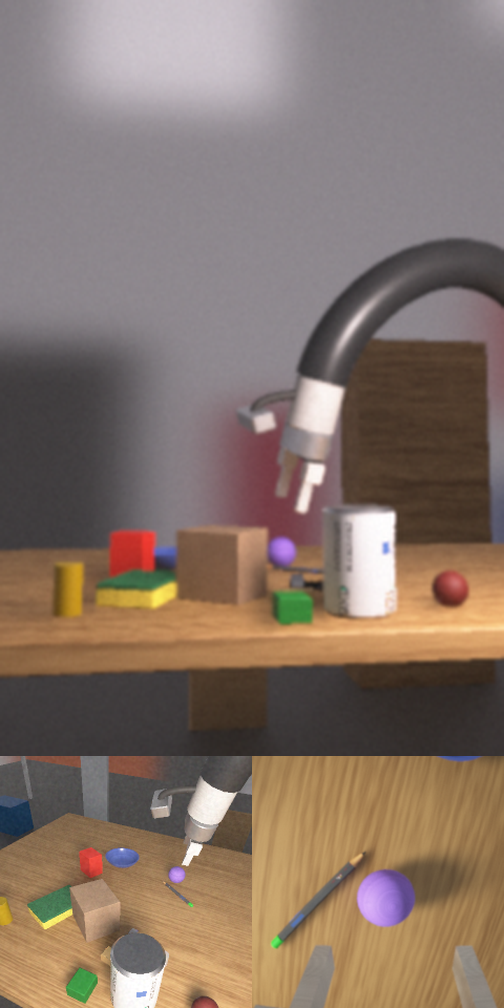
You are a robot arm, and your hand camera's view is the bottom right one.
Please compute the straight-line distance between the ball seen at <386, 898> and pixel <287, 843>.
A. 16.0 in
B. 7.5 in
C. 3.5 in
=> C
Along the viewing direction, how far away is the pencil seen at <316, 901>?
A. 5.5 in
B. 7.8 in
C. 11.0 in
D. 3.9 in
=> B
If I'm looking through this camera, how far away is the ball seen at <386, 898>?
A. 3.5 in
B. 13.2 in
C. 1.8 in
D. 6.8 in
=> D
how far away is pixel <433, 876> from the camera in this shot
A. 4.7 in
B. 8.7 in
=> B
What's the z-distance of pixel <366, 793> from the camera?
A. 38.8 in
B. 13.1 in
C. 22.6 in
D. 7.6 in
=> D
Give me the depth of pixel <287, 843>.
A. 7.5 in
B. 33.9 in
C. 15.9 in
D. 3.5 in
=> A
